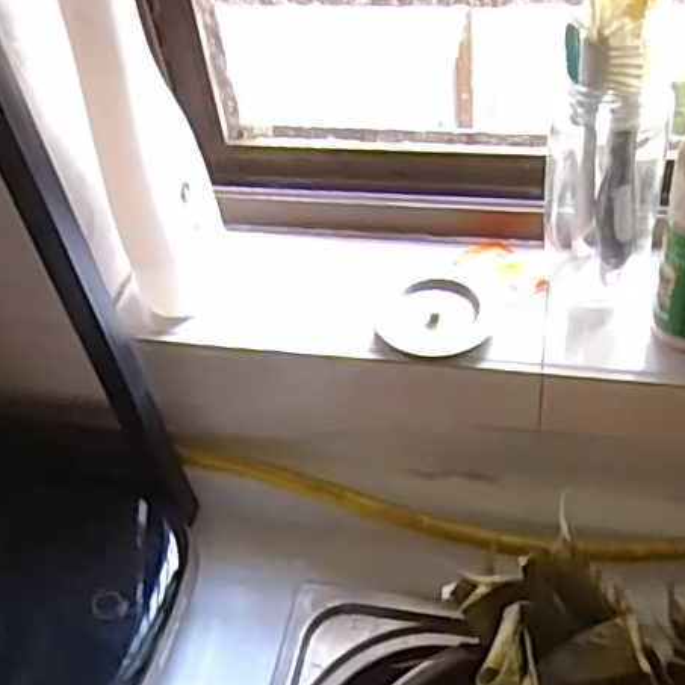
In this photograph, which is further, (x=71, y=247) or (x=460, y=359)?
(x=460, y=359)

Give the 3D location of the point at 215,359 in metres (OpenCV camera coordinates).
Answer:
(-0.095, 0.012, 0.663)

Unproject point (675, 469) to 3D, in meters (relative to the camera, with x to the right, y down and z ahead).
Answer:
(0.235, 0.089, 0.609)

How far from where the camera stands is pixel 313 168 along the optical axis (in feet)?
2.36

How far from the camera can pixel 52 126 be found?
55.7 centimetres

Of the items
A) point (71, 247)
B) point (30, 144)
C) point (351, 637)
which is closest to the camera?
point (30, 144)

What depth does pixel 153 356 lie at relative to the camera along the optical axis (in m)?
0.66

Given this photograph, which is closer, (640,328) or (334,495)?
(640,328)

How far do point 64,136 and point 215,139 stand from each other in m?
0.16

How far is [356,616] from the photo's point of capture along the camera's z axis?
2.104 feet

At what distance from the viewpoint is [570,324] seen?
58.0 centimetres

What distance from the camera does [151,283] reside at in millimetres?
609

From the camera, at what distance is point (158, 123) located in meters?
0.53

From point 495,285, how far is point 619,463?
15.5cm

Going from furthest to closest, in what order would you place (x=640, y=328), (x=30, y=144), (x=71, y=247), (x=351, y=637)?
1. (x=351, y=637)
2. (x=640, y=328)
3. (x=71, y=247)
4. (x=30, y=144)

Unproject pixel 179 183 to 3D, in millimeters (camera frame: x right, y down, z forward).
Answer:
(-106, -103, 565)

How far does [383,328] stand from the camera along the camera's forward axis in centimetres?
58.5

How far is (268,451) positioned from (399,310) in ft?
0.51

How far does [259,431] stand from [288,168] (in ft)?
0.72

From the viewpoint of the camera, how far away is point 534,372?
559 mm

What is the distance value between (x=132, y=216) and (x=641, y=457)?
0.38 metres

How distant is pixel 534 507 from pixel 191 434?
0.846 feet

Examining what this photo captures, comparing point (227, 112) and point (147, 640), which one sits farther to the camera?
point (227, 112)
